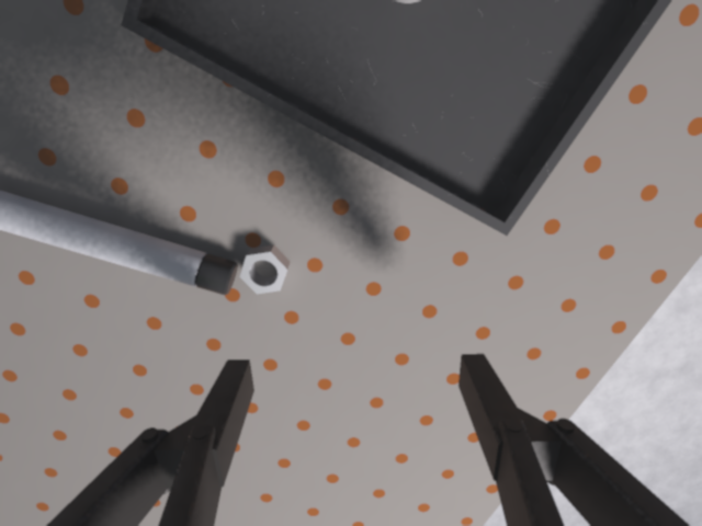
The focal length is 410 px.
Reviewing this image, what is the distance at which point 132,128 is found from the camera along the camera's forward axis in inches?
6.75

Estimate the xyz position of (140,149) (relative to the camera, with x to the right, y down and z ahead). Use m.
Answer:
(-0.090, -0.049, 0.175)

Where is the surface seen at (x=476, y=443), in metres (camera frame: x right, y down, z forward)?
(0.073, 0.104, 0.236)

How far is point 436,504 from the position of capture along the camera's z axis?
254mm

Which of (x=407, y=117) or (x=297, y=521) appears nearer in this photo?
(x=407, y=117)

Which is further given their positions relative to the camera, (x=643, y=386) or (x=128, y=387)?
(x=643, y=386)

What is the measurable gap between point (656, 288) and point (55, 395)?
1.039 feet

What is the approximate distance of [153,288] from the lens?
0.199 metres

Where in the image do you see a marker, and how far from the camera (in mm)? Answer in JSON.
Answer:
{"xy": [115, 243], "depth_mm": 174}

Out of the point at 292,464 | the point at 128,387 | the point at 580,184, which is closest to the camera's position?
the point at 580,184

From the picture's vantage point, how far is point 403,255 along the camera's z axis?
0.193 metres

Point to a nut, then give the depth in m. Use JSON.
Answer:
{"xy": [259, 279], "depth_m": 0.192}

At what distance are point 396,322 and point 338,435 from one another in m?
0.079

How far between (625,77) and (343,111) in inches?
4.53

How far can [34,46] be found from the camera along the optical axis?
0.160 meters

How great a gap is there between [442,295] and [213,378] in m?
0.128

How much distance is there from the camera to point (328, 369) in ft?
0.711

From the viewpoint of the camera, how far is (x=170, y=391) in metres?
0.221

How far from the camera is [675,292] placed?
3.645ft
